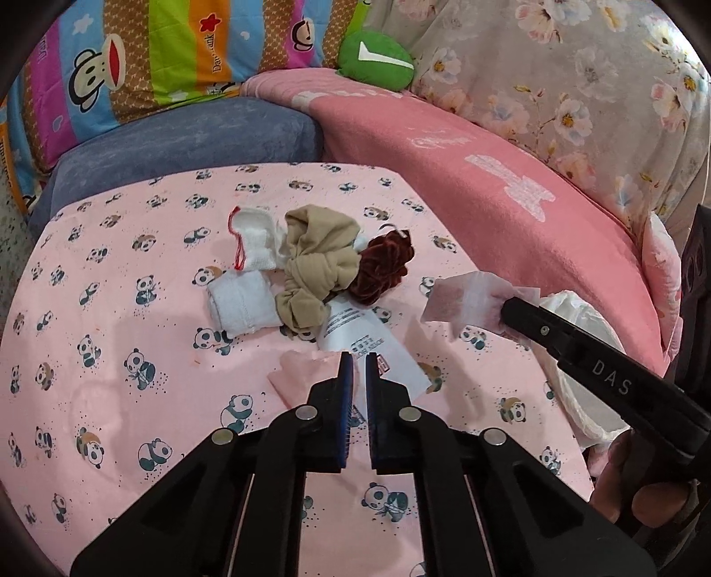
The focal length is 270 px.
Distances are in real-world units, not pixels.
Going straight from point (489, 129) to point (544, 378) covers 1051mm.
As the crow flies, point (475, 301) to point (355, 210) is 230mm.
In the depth comparison of point (506, 136) and point (475, 301), the closer one is point (475, 301).
